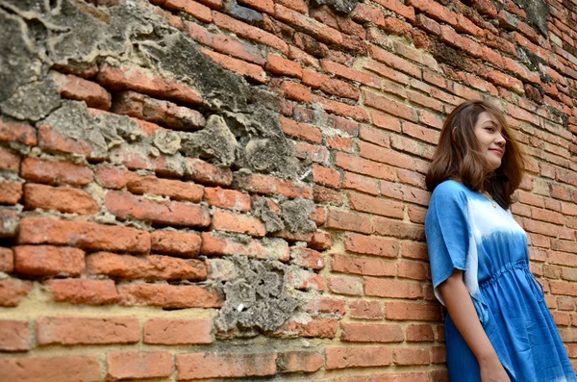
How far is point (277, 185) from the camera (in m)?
2.34
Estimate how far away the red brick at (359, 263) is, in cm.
255.3
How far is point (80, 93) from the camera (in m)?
1.92
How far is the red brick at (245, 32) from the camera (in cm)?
243.4
